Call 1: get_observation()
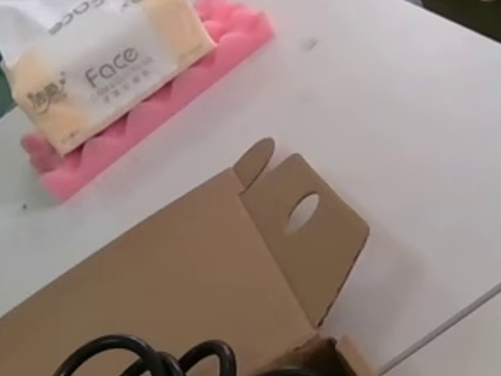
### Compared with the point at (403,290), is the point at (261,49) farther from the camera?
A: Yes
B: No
A

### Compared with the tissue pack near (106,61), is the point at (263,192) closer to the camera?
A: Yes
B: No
A

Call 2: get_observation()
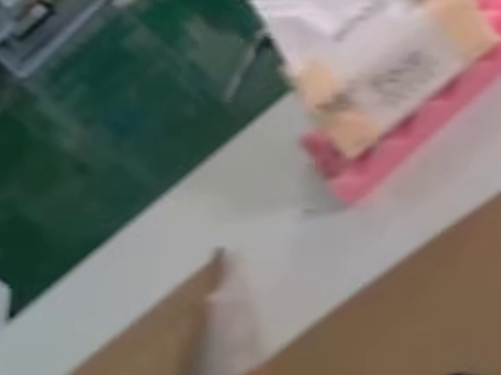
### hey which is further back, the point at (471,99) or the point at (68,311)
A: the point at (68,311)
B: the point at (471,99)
A

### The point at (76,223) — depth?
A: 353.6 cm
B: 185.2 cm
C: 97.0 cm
A

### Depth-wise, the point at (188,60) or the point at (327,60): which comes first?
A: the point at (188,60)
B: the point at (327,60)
B

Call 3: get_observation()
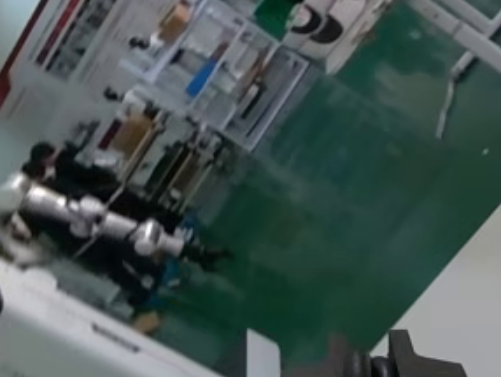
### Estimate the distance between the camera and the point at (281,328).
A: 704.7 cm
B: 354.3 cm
B

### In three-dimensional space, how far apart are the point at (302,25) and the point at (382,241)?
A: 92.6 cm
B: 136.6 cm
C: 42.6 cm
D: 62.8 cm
B

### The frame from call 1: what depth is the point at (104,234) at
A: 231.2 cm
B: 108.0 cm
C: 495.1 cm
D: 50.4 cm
D

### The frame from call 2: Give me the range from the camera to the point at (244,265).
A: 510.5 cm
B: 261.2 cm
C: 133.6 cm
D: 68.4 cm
D

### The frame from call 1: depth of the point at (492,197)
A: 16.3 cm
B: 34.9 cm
B

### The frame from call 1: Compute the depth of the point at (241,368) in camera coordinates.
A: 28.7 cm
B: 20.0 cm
A

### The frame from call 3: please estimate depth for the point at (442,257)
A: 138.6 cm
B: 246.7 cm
B

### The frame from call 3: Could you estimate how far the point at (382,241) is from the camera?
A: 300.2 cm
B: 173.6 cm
A

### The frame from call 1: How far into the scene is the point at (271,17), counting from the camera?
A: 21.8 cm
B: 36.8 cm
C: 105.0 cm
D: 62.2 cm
D

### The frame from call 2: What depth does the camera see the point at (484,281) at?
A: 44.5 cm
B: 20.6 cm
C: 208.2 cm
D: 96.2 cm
A

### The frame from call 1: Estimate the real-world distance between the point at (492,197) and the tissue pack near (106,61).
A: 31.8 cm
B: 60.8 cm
A

